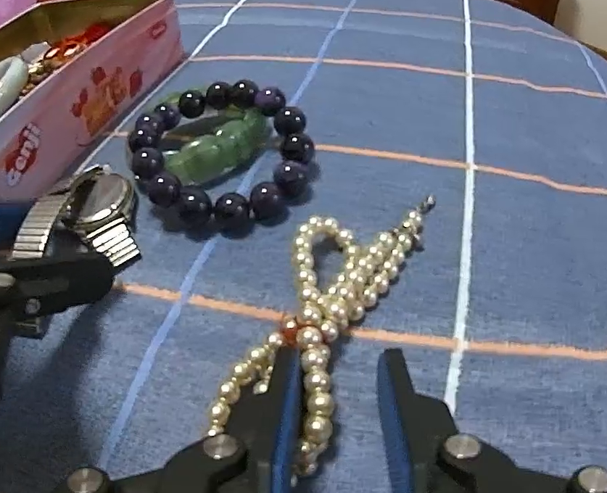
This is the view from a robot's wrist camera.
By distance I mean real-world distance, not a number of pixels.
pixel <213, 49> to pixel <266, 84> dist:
2.8 inches.
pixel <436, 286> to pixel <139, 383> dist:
4.0 inches.
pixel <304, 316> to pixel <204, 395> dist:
1.5 inches.
